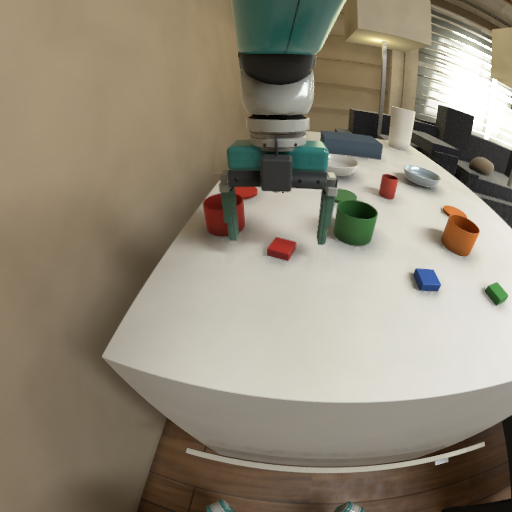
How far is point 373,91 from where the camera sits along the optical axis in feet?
7.198

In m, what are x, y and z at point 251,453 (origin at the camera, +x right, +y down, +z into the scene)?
(-0.013, 0.568, 0.556)

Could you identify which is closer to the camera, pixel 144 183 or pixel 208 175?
pixel 144 183

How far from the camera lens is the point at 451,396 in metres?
0.175

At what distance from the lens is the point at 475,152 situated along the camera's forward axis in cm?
156.4

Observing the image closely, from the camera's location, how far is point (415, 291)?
0.952ft

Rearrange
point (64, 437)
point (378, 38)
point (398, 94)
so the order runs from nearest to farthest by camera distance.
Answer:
point (64, 437) → point (378, 38) → point (398, 94)

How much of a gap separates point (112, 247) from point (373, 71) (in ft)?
10.019

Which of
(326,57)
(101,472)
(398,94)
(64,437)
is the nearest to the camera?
(64,437)

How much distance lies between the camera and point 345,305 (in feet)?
0.926

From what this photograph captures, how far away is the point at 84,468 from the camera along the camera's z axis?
375 millimetres

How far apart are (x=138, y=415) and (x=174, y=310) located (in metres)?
0.713

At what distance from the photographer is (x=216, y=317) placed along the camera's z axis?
277 mm

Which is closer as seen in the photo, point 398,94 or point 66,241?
point 66,241

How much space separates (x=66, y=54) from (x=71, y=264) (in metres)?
0.474

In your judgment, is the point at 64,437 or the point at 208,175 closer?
the point at 64,437

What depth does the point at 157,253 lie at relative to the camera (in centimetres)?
83.6

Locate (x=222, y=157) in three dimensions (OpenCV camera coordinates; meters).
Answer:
(-0.210, -0.618, 1.465)

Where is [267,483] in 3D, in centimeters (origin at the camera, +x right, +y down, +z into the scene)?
(4.4, 87.7, 67.1)

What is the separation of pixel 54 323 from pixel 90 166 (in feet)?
1.197

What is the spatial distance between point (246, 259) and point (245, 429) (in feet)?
0.863

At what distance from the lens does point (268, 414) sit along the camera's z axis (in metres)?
0.238

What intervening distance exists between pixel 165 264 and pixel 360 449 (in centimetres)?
53.6
